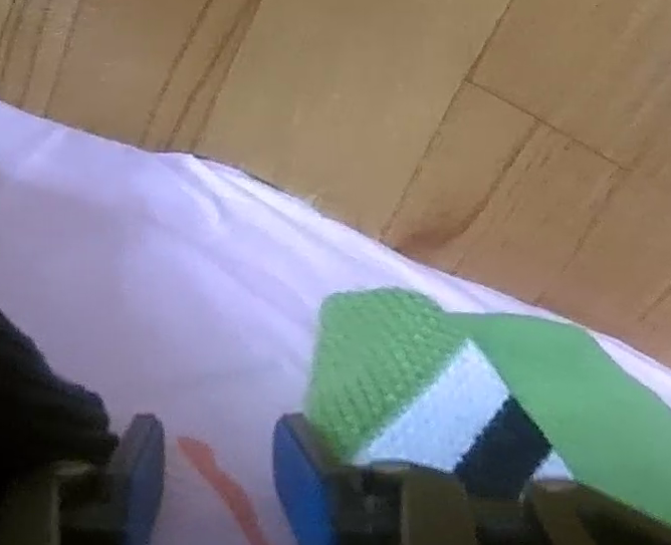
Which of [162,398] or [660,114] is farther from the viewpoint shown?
[660,114]

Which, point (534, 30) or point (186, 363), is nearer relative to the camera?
point (186, 363)

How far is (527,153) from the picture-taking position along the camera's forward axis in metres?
0.305

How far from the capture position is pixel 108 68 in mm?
279

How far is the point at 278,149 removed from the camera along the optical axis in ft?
0.991

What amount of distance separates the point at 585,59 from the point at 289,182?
132 mm

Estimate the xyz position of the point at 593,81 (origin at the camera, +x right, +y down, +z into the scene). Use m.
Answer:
(0.107, -0.076, 0.288)

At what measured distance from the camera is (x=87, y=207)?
0.771ft

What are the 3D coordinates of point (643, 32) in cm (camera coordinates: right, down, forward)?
(12.7, -9.4, 27.5)

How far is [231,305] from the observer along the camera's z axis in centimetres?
22.1

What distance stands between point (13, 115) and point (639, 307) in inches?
11.63

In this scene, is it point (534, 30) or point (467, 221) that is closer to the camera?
point (534, 30)

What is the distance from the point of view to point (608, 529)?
0.284 ft

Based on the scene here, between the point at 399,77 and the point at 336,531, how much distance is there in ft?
0.734

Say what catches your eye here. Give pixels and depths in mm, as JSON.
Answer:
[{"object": "pink sheet", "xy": [110, 253], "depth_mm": 221}]

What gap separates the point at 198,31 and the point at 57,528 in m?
0.233

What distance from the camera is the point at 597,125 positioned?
0.981 ft

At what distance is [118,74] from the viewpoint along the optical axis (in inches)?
11.06
